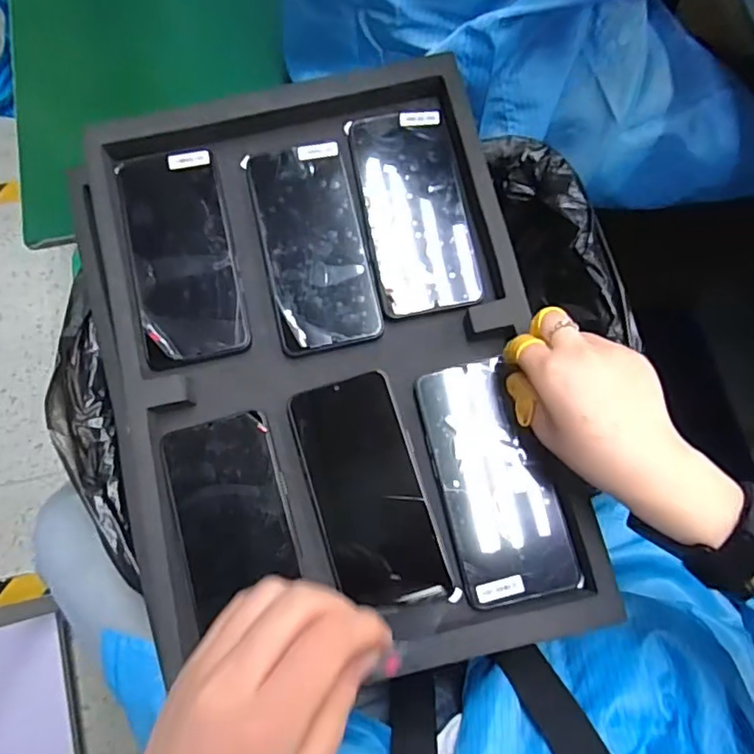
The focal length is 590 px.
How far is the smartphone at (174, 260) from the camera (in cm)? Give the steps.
Edges: (158, 156), (201, 361)
Real span across the view ≈ 15.7 cm
Span in the image = sqrt((201 - 158)^2 + (361 - 156)^2) = 209 px
Distance from the camera = focal length * real span / span in the image = 590 * 15.7 / 209 = 44.3 cm
